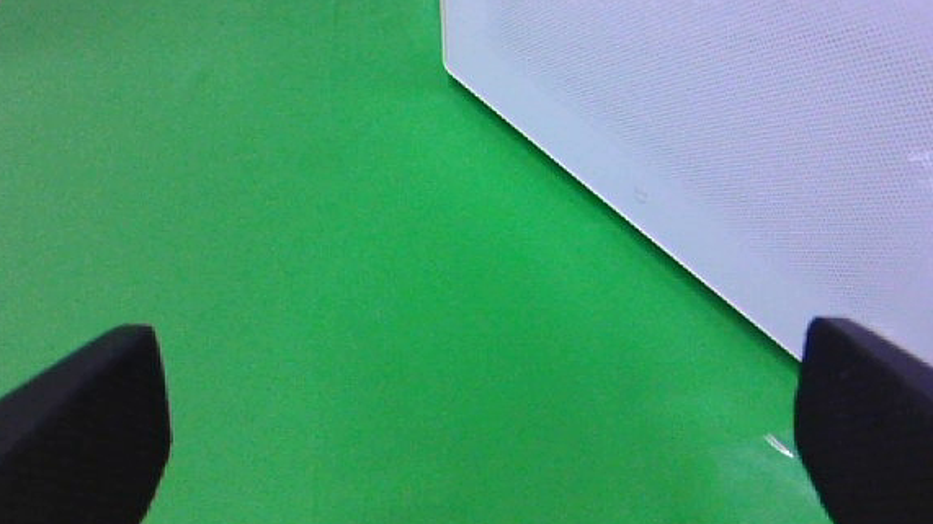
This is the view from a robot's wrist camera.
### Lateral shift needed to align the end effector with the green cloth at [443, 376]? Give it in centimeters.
1.7 centimeters left to line up with the green cloth at [443, 376].

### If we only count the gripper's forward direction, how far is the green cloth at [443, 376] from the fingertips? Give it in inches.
I'd say 9.4 inches.

